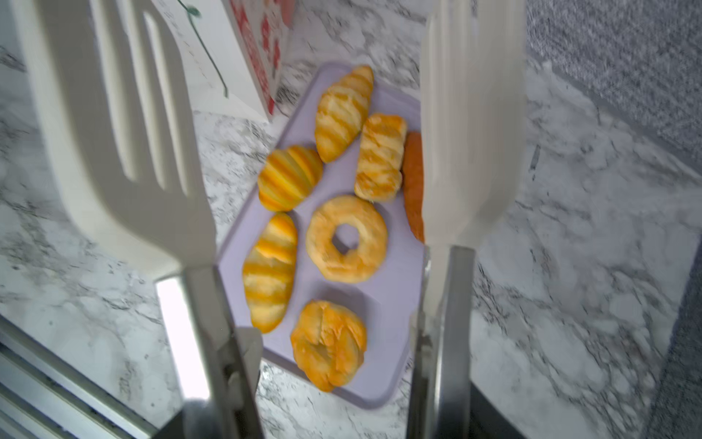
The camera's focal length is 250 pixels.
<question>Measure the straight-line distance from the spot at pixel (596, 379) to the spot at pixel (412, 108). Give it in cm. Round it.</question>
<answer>44 cm</answer>
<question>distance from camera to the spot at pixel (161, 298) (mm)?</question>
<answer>55 mm</answer>
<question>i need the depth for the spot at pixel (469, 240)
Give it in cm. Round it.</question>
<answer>7 cm</answer>
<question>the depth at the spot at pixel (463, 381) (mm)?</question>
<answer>62 mm</answer>
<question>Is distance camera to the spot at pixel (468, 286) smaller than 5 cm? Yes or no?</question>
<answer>no</answer>
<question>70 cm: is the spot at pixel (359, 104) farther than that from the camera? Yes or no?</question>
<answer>no</answer>
